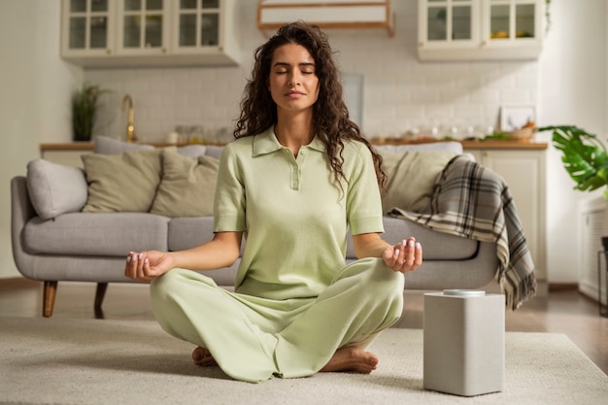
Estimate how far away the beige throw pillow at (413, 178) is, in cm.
329.7
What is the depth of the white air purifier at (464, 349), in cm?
160.2
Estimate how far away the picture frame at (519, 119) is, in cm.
532.4
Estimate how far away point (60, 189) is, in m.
3.193
